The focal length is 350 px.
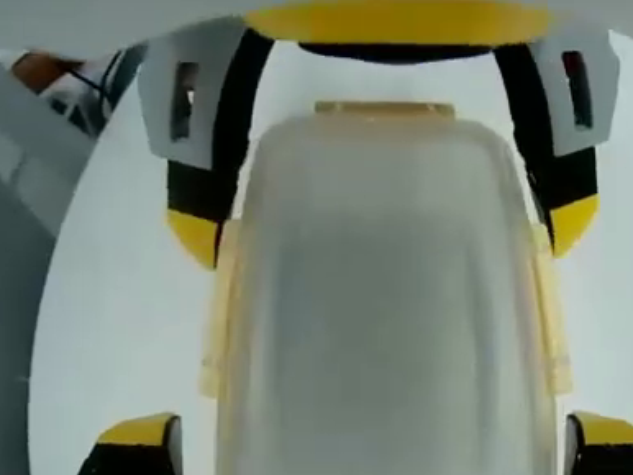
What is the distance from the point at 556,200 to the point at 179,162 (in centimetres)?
11.9

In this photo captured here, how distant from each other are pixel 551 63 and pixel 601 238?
0.602 feet

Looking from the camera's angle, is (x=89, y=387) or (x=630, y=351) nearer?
(x=630, y=351)

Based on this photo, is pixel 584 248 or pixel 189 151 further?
pixel 584 248

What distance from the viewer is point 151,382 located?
0.566ft

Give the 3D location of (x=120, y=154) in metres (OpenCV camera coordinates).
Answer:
(-0.170, -0.071, 0.258)

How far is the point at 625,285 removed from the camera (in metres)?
0.158

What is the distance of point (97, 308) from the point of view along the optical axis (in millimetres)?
197

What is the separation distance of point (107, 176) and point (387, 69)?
0.249 m

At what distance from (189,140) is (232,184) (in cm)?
2.3

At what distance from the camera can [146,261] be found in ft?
0.681

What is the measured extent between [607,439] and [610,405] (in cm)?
12.1

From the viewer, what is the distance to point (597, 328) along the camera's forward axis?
151 millimetres

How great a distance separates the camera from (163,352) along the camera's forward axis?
7.07 inches

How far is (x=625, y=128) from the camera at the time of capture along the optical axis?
0.219 metres

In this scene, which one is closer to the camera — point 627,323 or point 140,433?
point 140,433

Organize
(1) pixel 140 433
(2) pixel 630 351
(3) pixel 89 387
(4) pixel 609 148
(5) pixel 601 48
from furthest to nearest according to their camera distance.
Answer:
1. (4) pixel 609 148
2. (3) pixel 89 387
3. (2) pixel 630 351
4. (1) pixel 140 433
5. (5) pixel 601 48

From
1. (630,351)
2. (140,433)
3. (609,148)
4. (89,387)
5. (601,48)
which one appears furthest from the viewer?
(609,148)

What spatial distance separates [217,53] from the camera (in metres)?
0.071

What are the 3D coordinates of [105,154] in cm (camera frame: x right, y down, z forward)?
(-19.0, -7.4, 26.2)

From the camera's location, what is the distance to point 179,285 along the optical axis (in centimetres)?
19.7

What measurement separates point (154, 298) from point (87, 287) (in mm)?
64

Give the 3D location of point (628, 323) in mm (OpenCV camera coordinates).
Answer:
(195, 53, 147)
